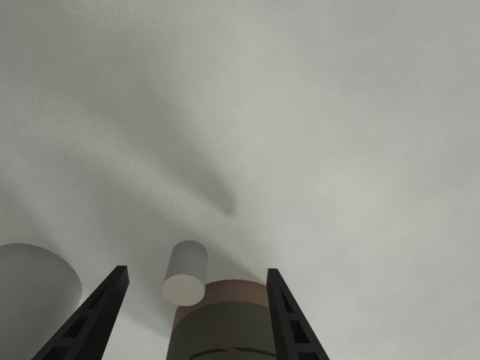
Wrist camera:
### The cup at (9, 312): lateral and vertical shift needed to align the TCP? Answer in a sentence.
Adjust 71mm left and 10mm down.

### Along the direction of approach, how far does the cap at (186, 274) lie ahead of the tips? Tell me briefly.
Close to 5mm.

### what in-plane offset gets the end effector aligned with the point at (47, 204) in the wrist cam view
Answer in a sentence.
It needs 71mm left and 16mm up.

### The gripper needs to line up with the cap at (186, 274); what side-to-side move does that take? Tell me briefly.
5mm left, more or less.

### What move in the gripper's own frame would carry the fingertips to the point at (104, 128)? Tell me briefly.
Approximately 39mm left, 51mm up and 28mm forward.

